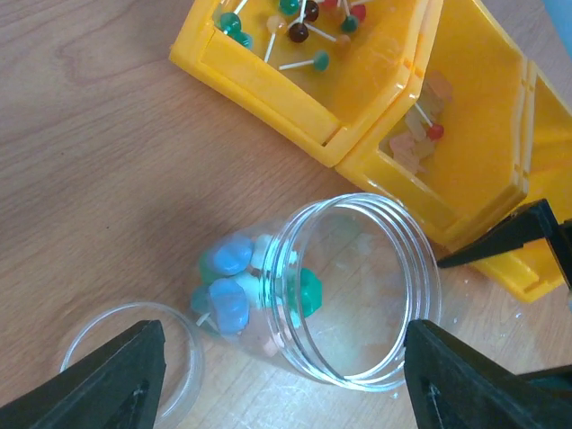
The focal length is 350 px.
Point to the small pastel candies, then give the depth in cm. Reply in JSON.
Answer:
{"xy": [230, 299], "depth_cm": 15.1}

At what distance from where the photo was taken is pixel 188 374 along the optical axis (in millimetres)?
189

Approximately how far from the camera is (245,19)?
0.824 feet

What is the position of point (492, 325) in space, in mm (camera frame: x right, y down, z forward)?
(199, 106, 337)

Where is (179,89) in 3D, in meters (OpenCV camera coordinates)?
(-0.066, -0.078, 0.218)

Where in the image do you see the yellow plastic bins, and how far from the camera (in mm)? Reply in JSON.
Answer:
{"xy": [268, 93], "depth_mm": 203}

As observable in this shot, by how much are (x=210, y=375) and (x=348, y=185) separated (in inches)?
6.51

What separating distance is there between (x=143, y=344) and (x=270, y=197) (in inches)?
6.44

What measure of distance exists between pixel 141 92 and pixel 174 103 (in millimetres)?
19

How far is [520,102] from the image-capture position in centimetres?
26.9

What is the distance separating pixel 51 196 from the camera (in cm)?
17.2

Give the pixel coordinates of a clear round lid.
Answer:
(124, 310)

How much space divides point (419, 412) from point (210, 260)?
0.365 feet

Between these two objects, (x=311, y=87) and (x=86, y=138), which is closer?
(x=86, y=138)

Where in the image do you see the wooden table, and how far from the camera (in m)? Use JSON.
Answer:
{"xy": [88, 178], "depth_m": 0.182}

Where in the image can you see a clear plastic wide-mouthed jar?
(428, 277)

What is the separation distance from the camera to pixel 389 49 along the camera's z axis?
8.88 inches

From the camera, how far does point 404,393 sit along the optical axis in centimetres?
26.4

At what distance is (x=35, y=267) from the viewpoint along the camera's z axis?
0.163 m

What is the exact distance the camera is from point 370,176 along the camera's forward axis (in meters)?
0.230

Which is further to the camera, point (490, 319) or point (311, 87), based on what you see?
point (490, 319)

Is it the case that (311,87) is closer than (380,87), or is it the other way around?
(380,87)
